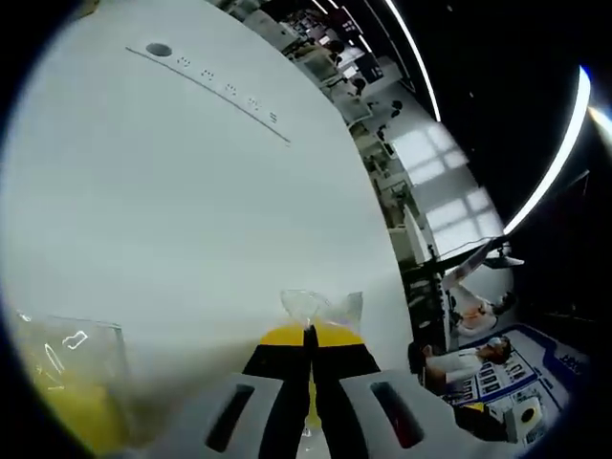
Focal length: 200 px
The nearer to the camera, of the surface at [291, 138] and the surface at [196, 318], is the surface at [196, 318].
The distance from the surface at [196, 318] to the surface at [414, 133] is 5.791 m.
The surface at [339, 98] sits 2.356 m from the camera.
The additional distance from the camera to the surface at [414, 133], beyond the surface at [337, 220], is 4.085 m.
